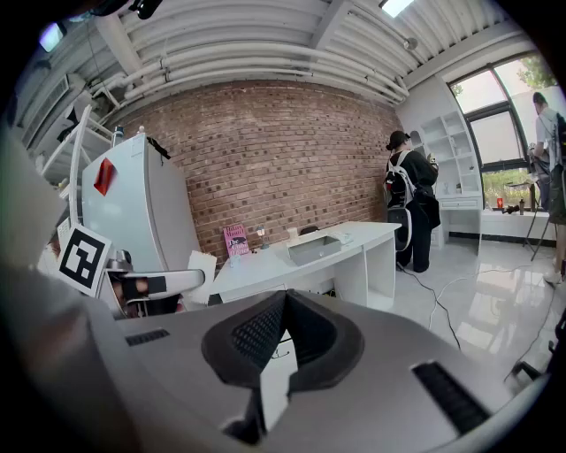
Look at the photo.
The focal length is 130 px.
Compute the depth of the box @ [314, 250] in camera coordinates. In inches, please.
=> 23.3
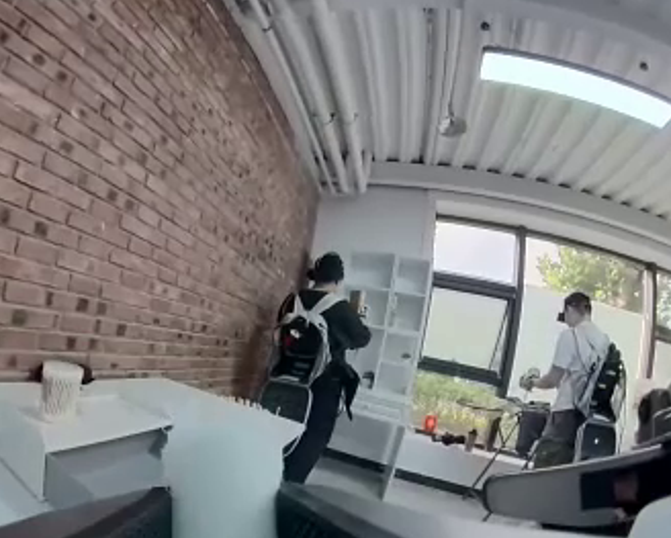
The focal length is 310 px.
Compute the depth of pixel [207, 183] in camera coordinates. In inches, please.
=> 51.4
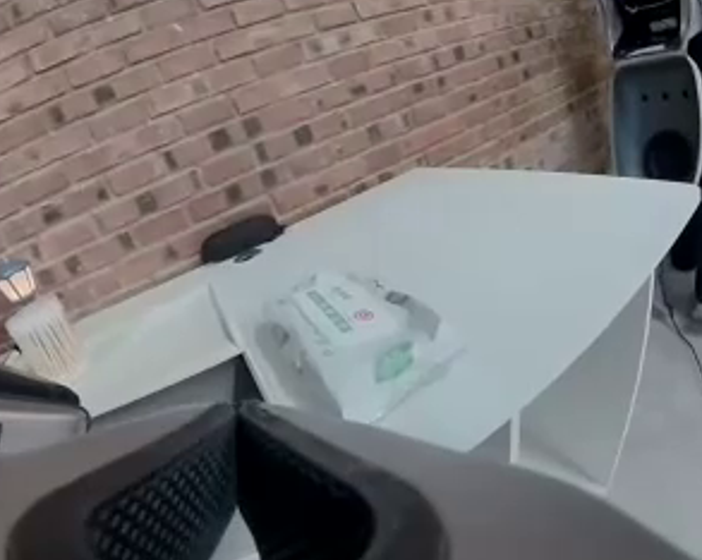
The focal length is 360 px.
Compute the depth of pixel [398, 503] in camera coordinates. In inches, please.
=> 2.6
